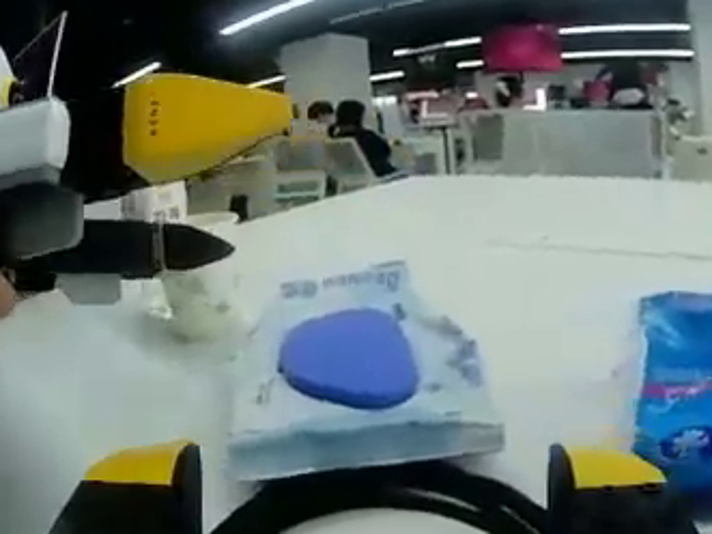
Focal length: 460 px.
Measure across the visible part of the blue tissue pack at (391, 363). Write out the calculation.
Physical span ≈ 13.1 cm
Edges: (232, 382), (478, 353)
Span in pixels = sqrt((478 - 232)^2 + (382 - 353)^2) = 248 px
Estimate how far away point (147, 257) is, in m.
0.209
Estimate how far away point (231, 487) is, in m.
0.171
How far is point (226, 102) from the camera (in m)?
0.122
